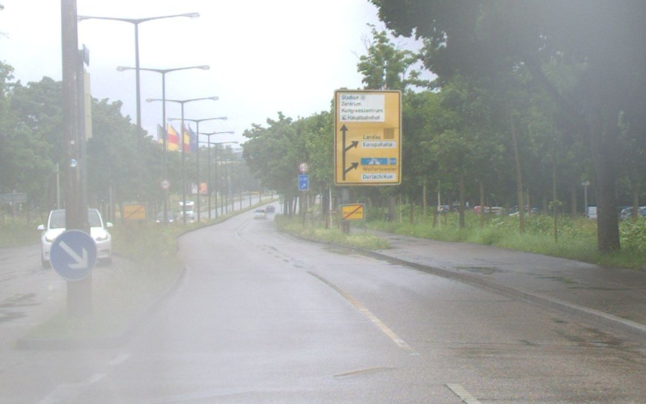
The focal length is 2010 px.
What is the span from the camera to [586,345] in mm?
24051

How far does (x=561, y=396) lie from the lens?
54.5 feet

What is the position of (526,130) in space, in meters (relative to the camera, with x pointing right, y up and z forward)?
(7.24, 2.52, 71.91)

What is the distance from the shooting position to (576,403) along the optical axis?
16276 mm

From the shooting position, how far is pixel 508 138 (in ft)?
233

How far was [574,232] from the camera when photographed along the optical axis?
203ft

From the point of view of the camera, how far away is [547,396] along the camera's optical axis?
16.6m

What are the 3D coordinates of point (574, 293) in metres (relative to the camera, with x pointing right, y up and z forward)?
(4.17, -1.51, 33.57)

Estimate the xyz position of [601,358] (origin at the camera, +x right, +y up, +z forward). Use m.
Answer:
(3.04, -1.69, 22.08)

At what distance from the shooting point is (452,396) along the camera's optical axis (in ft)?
55.3

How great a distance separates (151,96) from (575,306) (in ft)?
33.9

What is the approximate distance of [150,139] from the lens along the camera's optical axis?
2343cm

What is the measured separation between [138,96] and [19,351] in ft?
11.9

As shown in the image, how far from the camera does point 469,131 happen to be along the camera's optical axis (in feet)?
238
